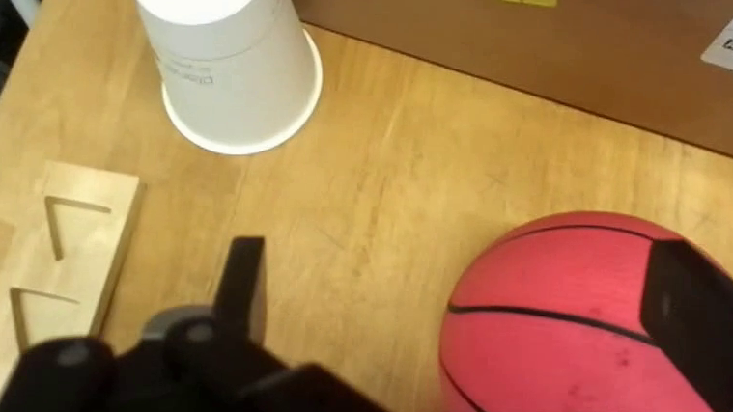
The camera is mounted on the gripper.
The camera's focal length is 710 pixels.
Prompt: If I'm looking through this camera, how far away is pixel (x=278, y=337)? A rough figure will do. Tell me briefly.
Response: Depth: 35cm.

Prompt: Give me the depth of pixel (x=407, y=189). A rough figure will do. Tell me briefly.
Response: Looks like 37cm.

Prompt: More than 80cm between the camera and pixel (x=285, y=312)?
Response: no

Prompt: For this photo, is pixel (x=388, y=290) or pixel (x=86, y=370) closer to the camera? Tell me briefly.
Response: Pixel (x=86, y=370) is closest.

Prompt: Straight-line distance, pixel (x=278, y=337) to pixel (x=416, y=3)? A rough figure will do. Tell me briefly.
Response: 17cm or so.

Prompt: please estimate depth for pixel (x=416, y=3)
A rough figure will do. Tell me briefly.
Response: The depth is 33cm.

